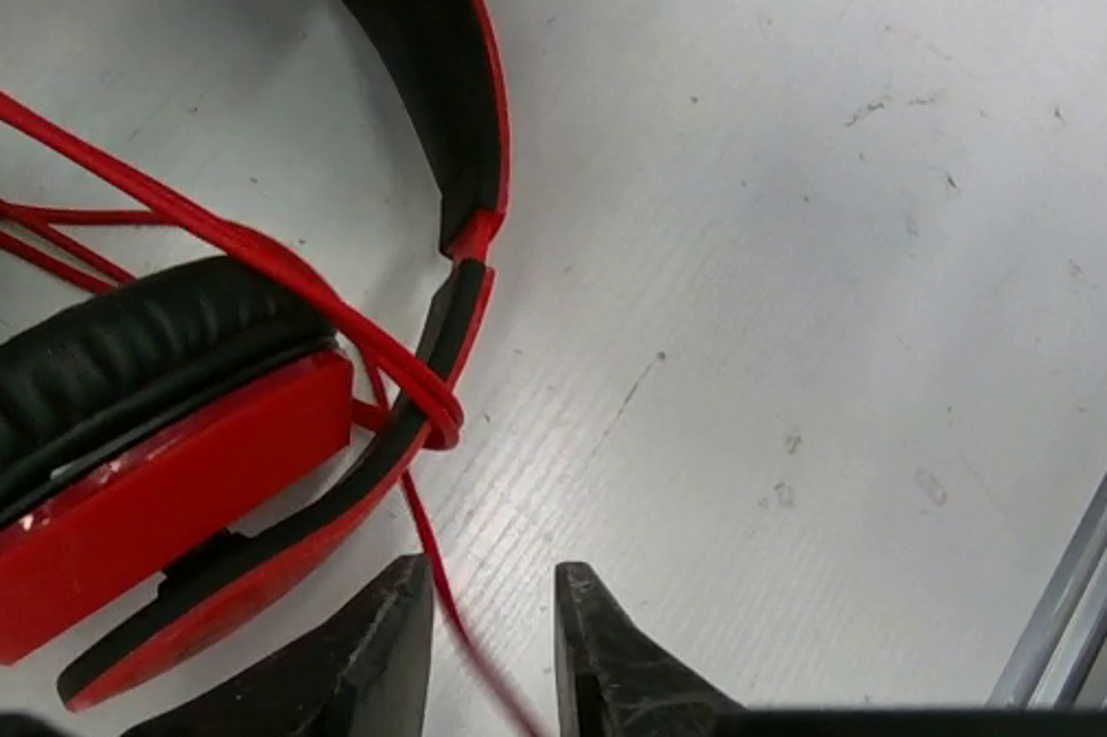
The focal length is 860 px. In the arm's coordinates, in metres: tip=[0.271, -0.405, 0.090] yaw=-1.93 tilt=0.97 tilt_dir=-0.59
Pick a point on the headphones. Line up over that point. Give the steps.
Headphones: pixel (25, 484)
Where the gripper would land: (414, 562)
Error right in the picture ≈ -0.071 m
Error up in the picture ≈ 0.015 m
Picture right, in the arm's axes = (cos(yaw), sin(yaw)) = (cos(-1.93), sin(-1.93)) = (-0.352, -0.936)
Picture up, in the arm's axes = (-sin(yaw), cos(yaw)) = (0.936, -0.352)
Move = error right * picture right + error up * picture up = -0.071 * (-0.352, -0.936) + 0.015 * (0.936, -0.352) = (0.039, 0.061) m
New position = tip + move = (0.271, -0.405) + (0.039, 0.061) = (0.310, -0.344) m
Length of the move = sqrt(0.039^2 + 0.061^2) = 0.072 m
Already lined up (within 0.02 m)? 0.072 >= 0.02, so no
